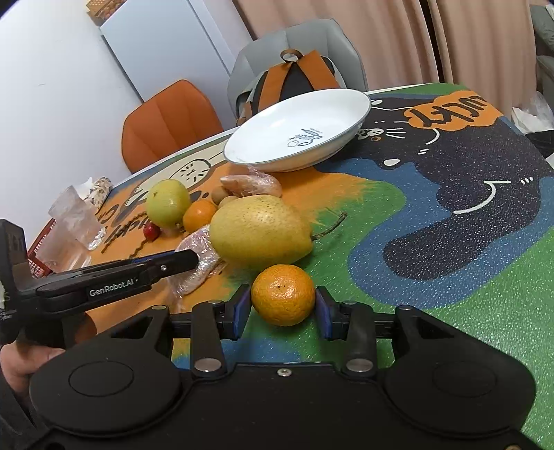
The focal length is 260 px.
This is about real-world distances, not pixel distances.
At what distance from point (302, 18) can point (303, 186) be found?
52.88 inches

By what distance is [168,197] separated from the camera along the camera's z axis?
0.28 metres

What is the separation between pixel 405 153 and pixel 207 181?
27.8 cm

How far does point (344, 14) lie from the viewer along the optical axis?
3.217 ft

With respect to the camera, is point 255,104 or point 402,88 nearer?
point 402,88

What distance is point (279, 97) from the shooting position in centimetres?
65.5

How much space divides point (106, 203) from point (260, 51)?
27.19 inches

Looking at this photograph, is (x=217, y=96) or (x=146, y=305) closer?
(x=146, y=305)

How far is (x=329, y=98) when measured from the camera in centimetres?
35.3

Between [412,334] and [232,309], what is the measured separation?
0.07m

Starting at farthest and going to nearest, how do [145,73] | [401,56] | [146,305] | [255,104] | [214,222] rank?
[401,56], [145,73], [255,104], [146,305], [214,222]

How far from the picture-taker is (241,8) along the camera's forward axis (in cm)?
101.8

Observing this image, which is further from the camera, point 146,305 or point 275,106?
point 275,106

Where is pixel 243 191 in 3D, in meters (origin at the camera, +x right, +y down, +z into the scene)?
(-0.042, -0.038, 0.262)

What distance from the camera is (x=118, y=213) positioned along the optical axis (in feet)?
1.57

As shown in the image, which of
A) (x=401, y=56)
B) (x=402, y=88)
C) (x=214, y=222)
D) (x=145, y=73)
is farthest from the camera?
(x=401, y=56)

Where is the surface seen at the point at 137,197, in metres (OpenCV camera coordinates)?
(-0.315, -0.066, 0.487)

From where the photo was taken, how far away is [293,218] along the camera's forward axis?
17.9 centimetres

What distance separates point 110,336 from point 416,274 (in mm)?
172

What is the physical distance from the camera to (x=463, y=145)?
218mm

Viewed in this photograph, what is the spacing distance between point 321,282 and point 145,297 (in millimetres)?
197

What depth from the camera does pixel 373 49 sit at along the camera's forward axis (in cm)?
110.3

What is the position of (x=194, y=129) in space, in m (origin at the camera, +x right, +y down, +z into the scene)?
(-0.388, -0.427, 1.011)
